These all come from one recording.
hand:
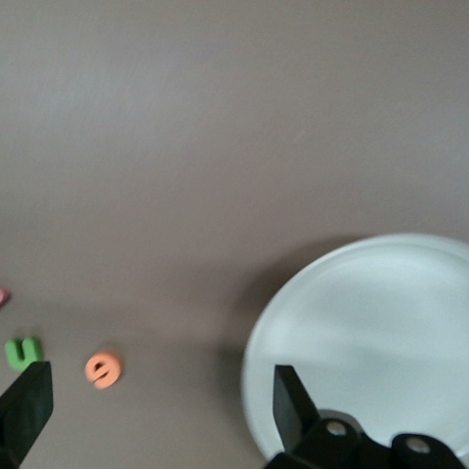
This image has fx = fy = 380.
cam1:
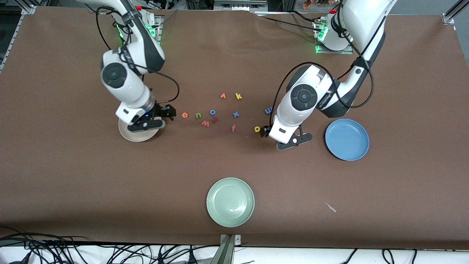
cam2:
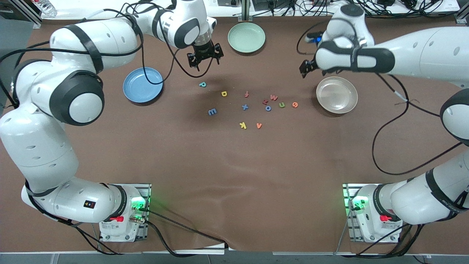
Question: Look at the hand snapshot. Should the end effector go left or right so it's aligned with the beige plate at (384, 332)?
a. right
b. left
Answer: a. right

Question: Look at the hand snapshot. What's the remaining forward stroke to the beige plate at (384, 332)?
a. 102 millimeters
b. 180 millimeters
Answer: a. 102 millimeters

